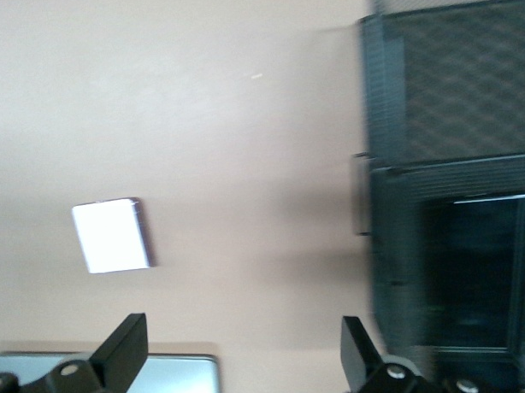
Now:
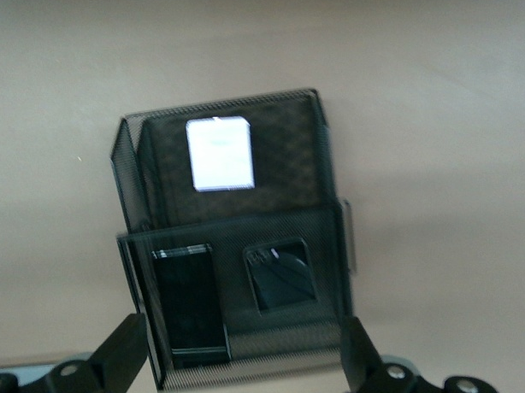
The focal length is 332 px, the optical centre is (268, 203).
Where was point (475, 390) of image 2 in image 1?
on the gripper
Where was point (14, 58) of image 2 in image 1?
out of view
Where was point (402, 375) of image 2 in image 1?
on the gripper
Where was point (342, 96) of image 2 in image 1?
out of view
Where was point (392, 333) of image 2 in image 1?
out of view
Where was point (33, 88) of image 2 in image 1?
out of view
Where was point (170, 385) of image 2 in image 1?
out of view
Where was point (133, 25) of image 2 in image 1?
out of view
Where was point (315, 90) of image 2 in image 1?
out of view
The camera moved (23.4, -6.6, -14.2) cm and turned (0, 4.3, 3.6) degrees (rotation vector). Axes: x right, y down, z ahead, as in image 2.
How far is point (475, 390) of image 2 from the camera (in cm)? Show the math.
Same point in image 1: it moves with the camera, so can't triangulate
Depth ≈ 9.3 cm
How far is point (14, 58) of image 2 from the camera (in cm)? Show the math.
Same point in image 1: out of view, so can't triangulate
Depth ≈ 45.9 cm
